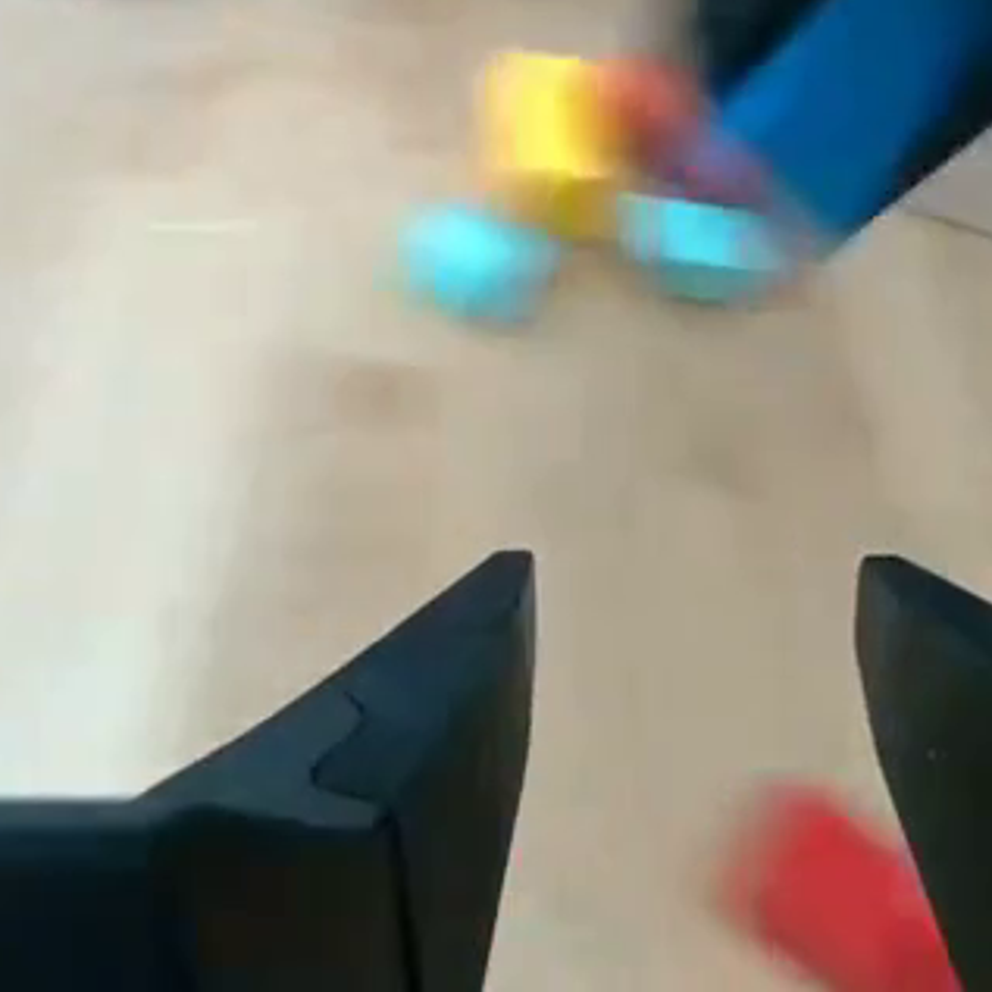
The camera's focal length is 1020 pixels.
In standard image pixel coordinates, would the check x(the small blue block seen at (477, 258)) < x(the red block seen at (824, 893)) pass?

yes

Scrolling through this picture from its lower end, which of the red block seen at (824, 893) or the small blue block seen at (477, 258) do you come across first?

the red block

Setting something down next to the small blue block seen at (477, 258) but not between the red block seen at (824, 893) and the small blue block seen at (477, 258), which side of the small blue block seen at (477, 258) should it go, left or right?

left

If each object's y is its pixel distance from the top edge of the image, which is farther from zero, the small blue block seen at (477, 258) or the red block seen at (824, 893)?

the red block

